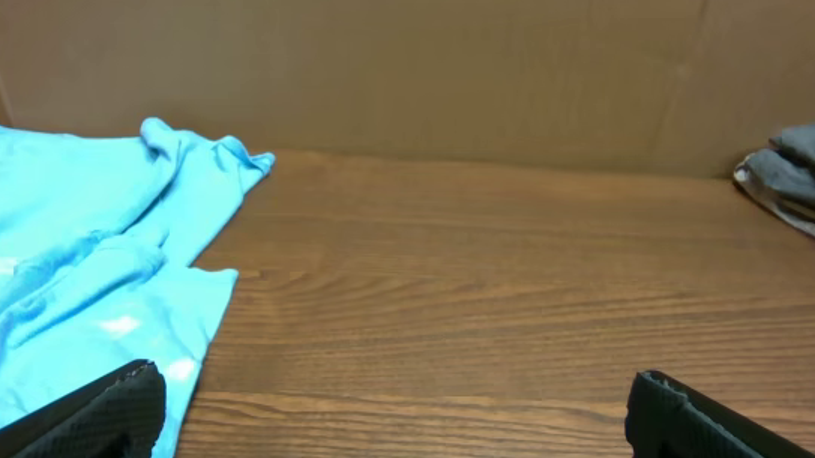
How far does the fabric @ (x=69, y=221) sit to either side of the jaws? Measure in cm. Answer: 27.8 cm to the left
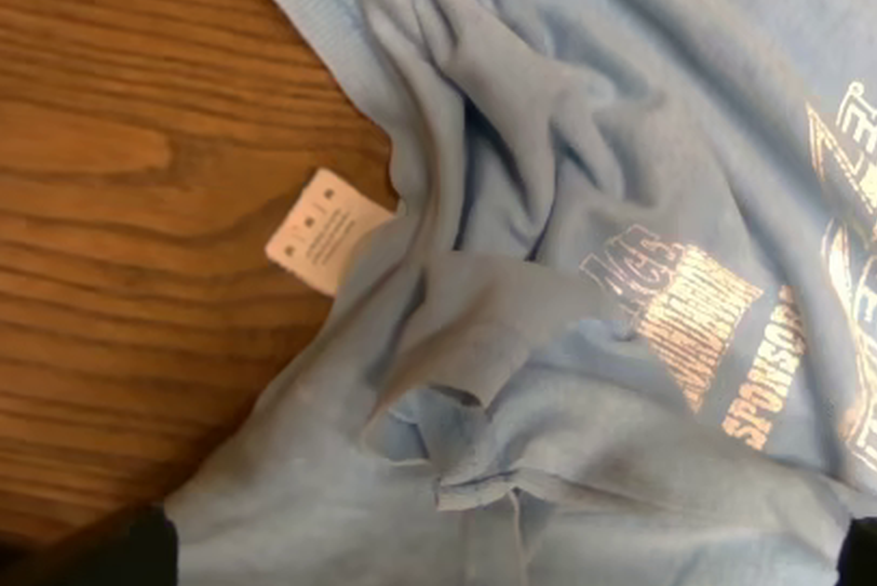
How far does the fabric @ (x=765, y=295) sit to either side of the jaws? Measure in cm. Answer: 6.8 cm to the right
